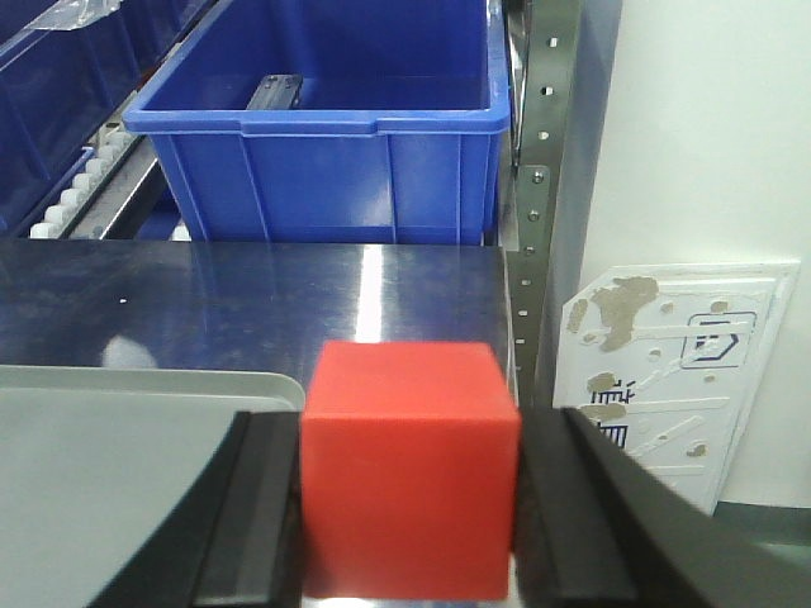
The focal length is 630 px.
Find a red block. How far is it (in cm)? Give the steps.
Pixel: (408, 469)
Edge pixels: (300, 469), (516, 471)
Apparent span = √((516 - 300)² + (471 - 469)²) = 216 px
True span ≈ 3.3 cm
Distance = focal length × true span / apparent span = 630 × 3.3 / 216 = 9.6 cm
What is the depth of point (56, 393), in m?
0.47
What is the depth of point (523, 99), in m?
0.67
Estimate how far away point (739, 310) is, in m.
0.90
